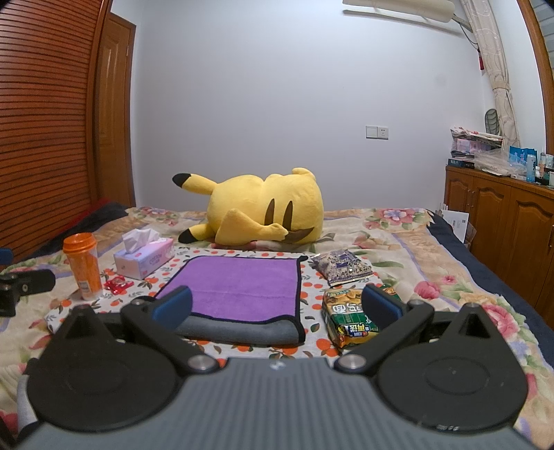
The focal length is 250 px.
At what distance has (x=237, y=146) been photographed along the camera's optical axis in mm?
1807

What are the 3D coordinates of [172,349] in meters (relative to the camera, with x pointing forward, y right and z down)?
(0.059, -0.028, 0.033)

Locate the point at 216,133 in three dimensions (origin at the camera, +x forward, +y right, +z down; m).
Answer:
(1.795, -0.461, -0.695)

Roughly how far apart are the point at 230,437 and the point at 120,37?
248.2 centimetres

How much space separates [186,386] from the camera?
45 mm

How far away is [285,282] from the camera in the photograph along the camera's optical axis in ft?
1.798

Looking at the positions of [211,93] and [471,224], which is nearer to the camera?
[471,224]

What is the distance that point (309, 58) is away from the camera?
1.564 metres

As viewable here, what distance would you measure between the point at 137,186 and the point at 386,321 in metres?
2.321

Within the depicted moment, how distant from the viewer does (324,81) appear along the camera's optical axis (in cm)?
160.7

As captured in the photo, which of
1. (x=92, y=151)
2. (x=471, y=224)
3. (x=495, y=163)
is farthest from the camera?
(x=471, y=224)

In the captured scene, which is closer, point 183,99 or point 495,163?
point 495,163

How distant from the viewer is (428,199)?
1738 millimetres

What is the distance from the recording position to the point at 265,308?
0.452 m

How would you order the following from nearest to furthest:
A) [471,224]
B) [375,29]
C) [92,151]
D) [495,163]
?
[92,151]
[495,163]
[471,224]
[375,29]

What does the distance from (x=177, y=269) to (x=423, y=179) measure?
180.2 centimetres

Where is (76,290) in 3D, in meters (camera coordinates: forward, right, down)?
(0.454, -0.480, 0.152)

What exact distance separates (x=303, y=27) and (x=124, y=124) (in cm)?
161.0

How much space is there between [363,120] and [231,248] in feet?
4.631

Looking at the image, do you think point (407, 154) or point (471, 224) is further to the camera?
point (407, 154)

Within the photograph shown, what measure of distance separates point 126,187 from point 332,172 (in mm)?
1655

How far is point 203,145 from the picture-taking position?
6.002 feet

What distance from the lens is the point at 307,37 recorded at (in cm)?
151.4
